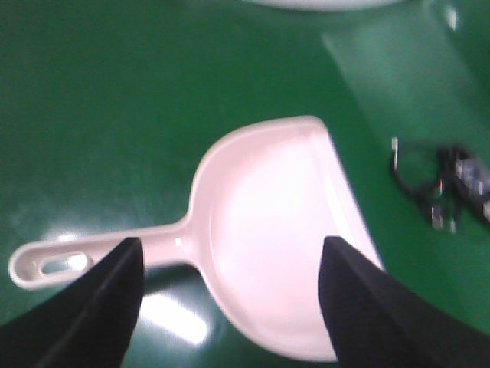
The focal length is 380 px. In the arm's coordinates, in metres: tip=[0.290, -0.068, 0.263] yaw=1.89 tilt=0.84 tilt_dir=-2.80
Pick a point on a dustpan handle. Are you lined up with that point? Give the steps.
Dustpan handle: pixel (165, 243)
Where the gripper would land if it went straight down: (232, 315)
Gap right in the picture ≈ -0.051 m
Gap up in the picture ≈ 0.050 m
Picture right, in the arm's axes = (cos(yaw), sin(yaw)) = (cos(1.89), sin(1.89)) = (-0.314, 0.949)
Picture up, in the arm's axes = (-sin(yaw), cos(yaw)) = (-0.949, -0.314)
Move = gap right × picture right + gap up × picture up = -0.051 × (-0.314, 0.949) + 0.050 × (-0.949, -0.314) = (-0.031, -0.064) m
Target = tip + move = (0.290, -0.068) + (-0.031, -0.064) = (0.259, -0.132) m
Distance to move = √((-0.031)² + (-0.064)²) = 0.071 m
Lined up (within 0.02 m)? 0.071 ≥ 0.02, so no
